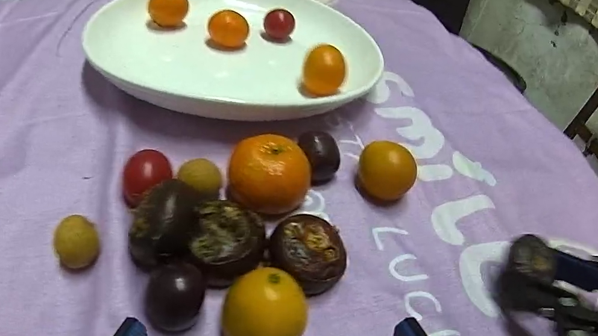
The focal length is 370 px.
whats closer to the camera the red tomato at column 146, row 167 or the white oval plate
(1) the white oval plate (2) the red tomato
(2)
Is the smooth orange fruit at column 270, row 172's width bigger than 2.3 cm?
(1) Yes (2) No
(1)
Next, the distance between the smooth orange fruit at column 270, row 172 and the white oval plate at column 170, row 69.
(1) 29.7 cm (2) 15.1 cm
(2)
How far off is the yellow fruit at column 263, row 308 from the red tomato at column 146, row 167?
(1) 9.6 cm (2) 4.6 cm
(1)
